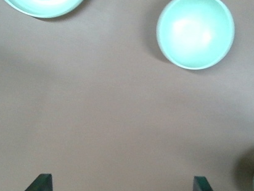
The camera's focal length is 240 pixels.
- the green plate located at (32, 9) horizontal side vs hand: left
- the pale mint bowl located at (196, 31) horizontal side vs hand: right
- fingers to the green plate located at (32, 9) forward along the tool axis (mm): 326
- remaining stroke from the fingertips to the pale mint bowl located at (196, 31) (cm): 32.3
